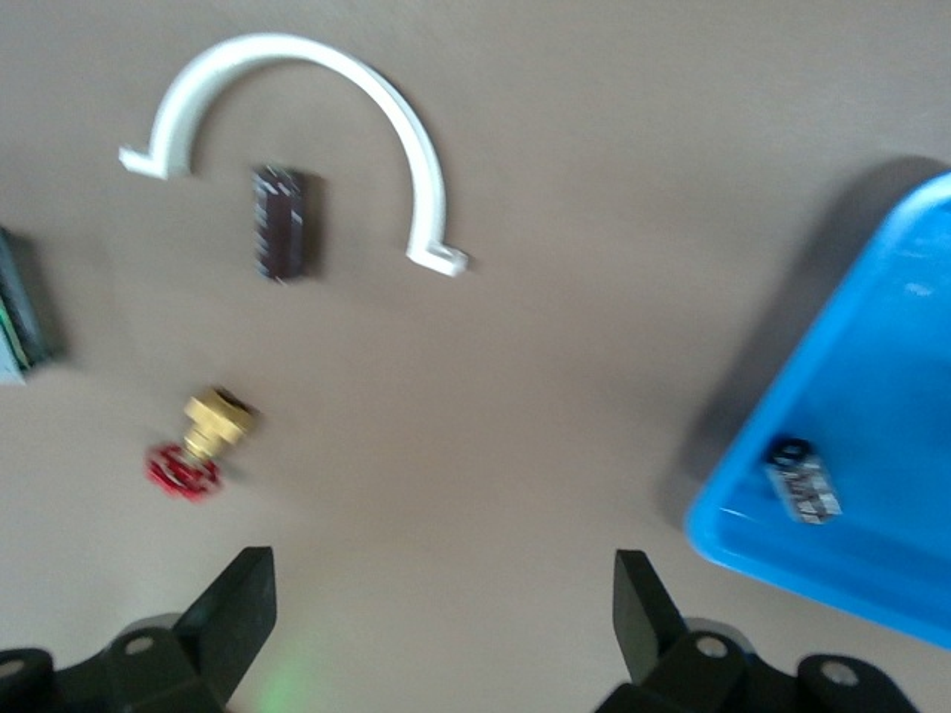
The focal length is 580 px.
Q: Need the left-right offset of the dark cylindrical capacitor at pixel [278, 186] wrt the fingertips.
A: 102 mm left
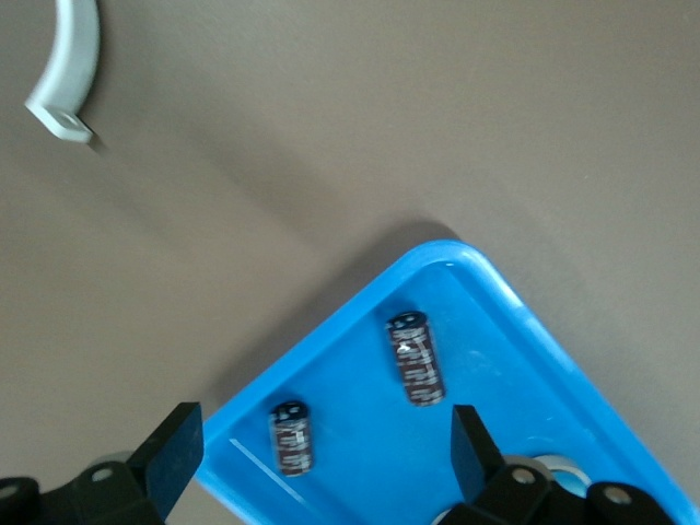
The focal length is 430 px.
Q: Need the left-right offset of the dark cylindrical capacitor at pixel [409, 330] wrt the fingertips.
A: 46 mm right
